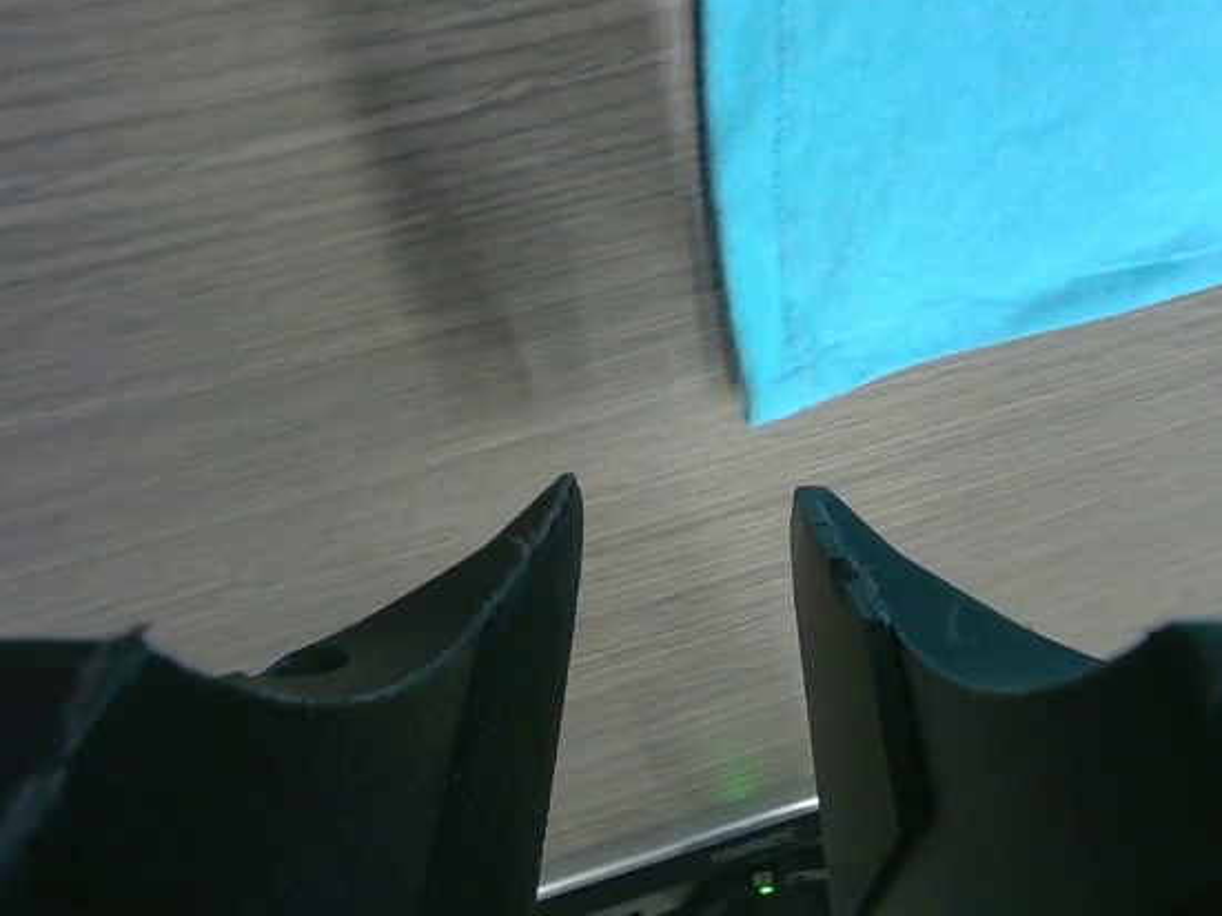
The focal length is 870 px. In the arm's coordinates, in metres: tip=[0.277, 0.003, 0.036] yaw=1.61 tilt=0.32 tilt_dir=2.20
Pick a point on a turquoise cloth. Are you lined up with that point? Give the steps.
Turquoise cloth: pixel (1027, 94)
Going straight down, the gripper lands at: (655, 392)
Gap right in the picture ≈ 0.065 m
Gap up in the picture ≈ 0.053 m
Picture right, in the arm's axes = (cos(yaw), sin(yaw)) = (cos(1.61), sin(1.61)) = (-0.039, 0.999)
Picture up, in the arm's axes = (-sin(yaw), cos(yaw)) = (-0.999, -0.039)
Move = gap right × picture right + gap up × picture up = 0.065 × (-0.039, 0.999) + 0.053 × (-0.999, -0.039) = (-0.055, 0.063) m
Target = tip + move = (0.277, 0.003) + (-0.055, 0.063) = (0.222, 0.066) m
Length of the move = √((-0.055)² + 0.063²) = 0.084 m
Lined up (within 0.02 m)? 0.084 ≥ 0.02, so no
